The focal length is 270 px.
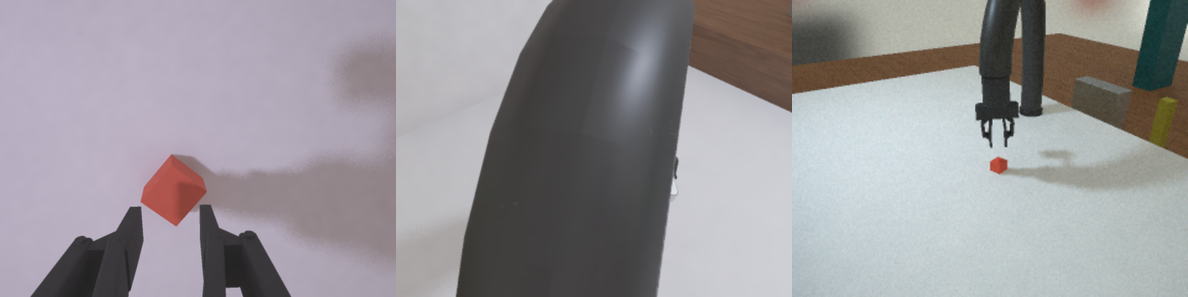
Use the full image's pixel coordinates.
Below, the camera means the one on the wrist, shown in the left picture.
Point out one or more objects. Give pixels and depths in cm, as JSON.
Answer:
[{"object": "block", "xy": [173, 190], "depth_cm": 19.7}]

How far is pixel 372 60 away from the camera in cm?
21.5

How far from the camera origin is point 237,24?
198mm

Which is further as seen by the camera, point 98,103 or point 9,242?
point 9,242

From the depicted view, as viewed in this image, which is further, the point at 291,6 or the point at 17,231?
the point at 17,231

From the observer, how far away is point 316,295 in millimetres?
270

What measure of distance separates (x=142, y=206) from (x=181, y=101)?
9.3cm

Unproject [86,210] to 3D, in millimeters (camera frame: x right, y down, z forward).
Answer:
(-91, 51, 224)

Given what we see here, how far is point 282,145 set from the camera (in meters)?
0.226

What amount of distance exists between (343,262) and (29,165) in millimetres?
290

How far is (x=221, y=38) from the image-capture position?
0.655 ft

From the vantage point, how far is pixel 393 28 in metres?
0.210

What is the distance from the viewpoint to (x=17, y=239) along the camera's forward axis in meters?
0.224

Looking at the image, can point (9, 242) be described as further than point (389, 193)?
No

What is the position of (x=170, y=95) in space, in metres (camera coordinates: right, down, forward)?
(-0.021, -0.040, 0.207)

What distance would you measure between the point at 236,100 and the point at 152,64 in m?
0.069

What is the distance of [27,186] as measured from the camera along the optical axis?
21.4 cm

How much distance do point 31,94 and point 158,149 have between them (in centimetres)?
9.9
